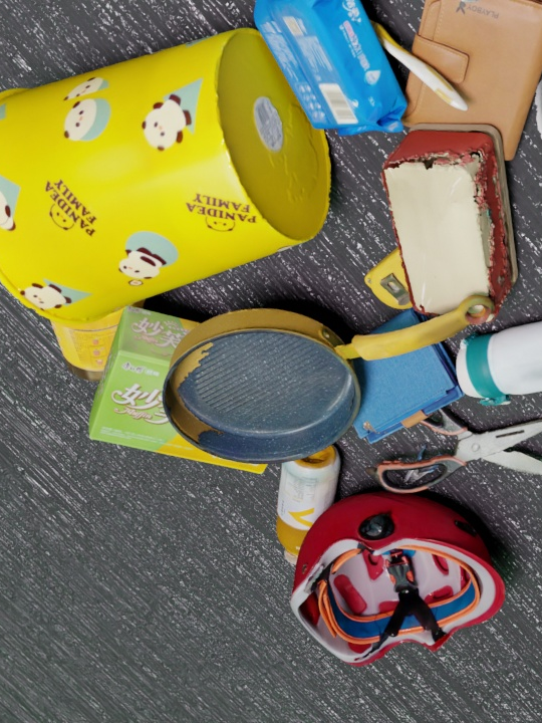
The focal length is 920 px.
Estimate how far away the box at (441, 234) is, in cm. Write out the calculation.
Endpoints: (419, 129), (442, 314)
Actual span ≈ 16.2 cm
Span in the image = √((442 − 419)² + (314 − 129)²) = 186 px
Distance from the camera = focal length × actual span ÷ span in the image = 920 × 16.2 ÷ 186 = 80.1 cm
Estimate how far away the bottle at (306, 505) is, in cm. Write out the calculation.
Endpoints: (308, 456), (295, 561)
Actual span ≈ 12.8 cm
Span in the image = √((308 − 295)² + (561 − 456)²) = 106 px
Distance from the camera = focal length × actual span ÷ span in the image = 920 × 12.8 ÷ 106 = 111.1 cm
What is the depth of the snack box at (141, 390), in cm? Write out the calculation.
Endpoints: (88, 429), (266, 467)
Actual span ≈ 20.2 cm
Span in the image = √((266 − 88)² + (467 − 429)²) = 182 px
Distance from the camera = focal length × actual span ÷ span in the image = 920 × 20.2 ÷ 182 = 102.1 cm
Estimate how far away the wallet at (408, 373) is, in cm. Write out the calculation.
Endpoints: (353, 424), (454, 370)
Actual span ≈ 11.8 cm
Span in the image = √((454 − 353)² + (424 − 370)²) = 115 px
Distance from the camera = focal length × actual span ÷ span in the image = 920 × 11.8 ÷ 115 = 94.4 cm
